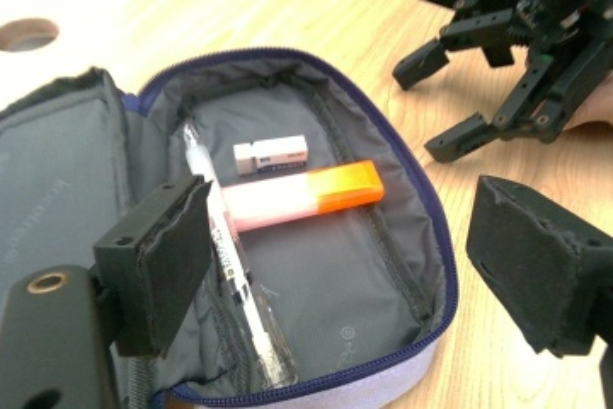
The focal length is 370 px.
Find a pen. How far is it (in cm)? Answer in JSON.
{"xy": [269, 345], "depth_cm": 15.9}
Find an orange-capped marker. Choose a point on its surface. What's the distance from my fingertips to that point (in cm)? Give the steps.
Where the fingertips would meet: at (349, 211), depth ≈ 11.2 cm
Orange-capped marker: at (268, 201), depth ≈ 19.4 cm
Ahead = object depth − fingertip depth = 19.4 − 11.2 = 8.2 cm
Right of the fingertips ≈ -3.5 cm
Down from the fingertips ≈ -0.3 cm
Straight-line distance = √(ahead² + right² + down²) = √(8.2² + (-3.5)² + (-0.3)²) = 8.9 cm
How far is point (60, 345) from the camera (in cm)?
5.6
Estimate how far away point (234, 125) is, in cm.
24.7
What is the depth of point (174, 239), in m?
0.09
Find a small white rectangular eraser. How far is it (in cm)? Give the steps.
Pixel: (268, 155)
Edges: (235, 160), (307, 149)
Size in the image = √((307 − 235)² + (160 − 149)²) = 73 px
Physical size ≈ 4.3 cm
Distance = focal length × physical size ÷ size in the image = 370 × 4.3 ÷ 73 = 21.8 cm
